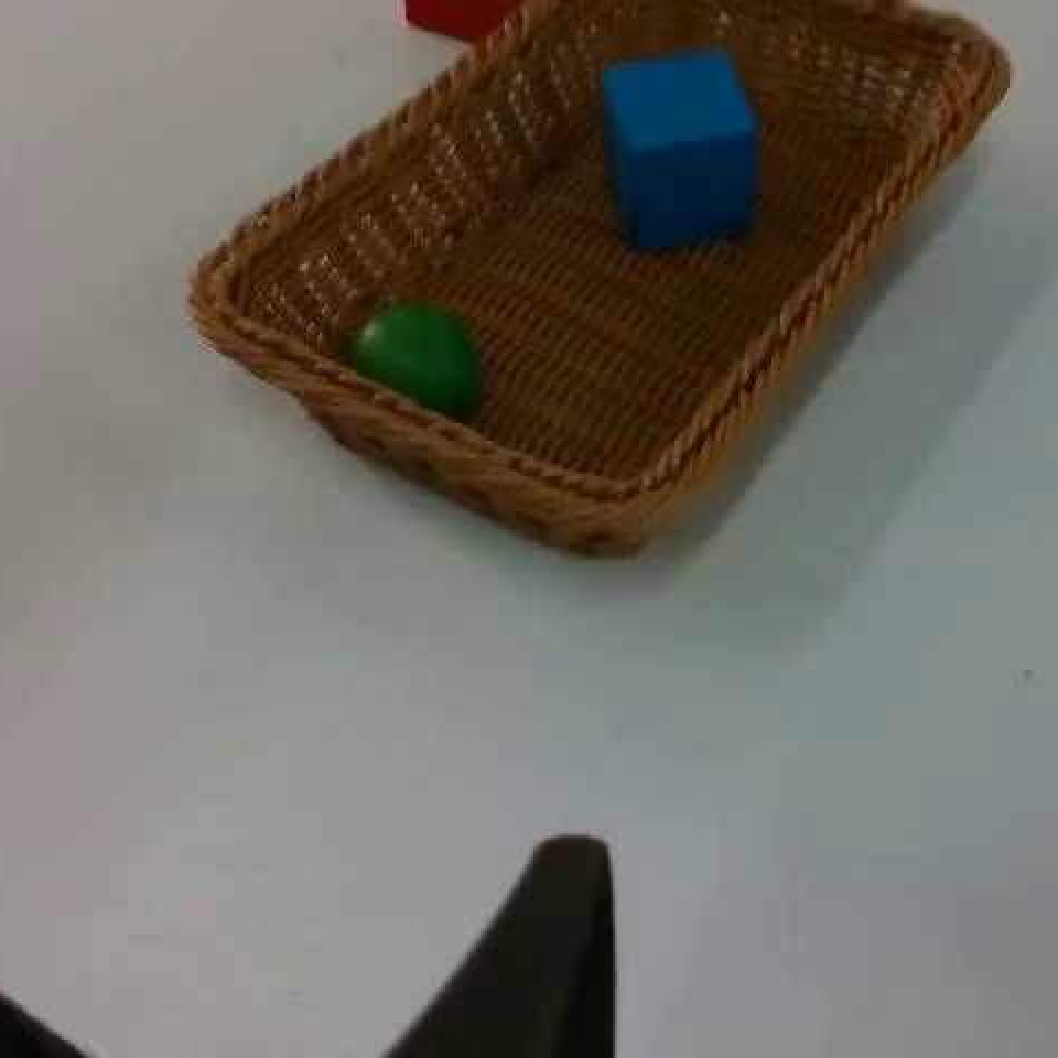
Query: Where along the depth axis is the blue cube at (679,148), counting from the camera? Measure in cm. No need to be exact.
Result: 50
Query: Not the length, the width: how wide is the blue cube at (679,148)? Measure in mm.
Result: 58
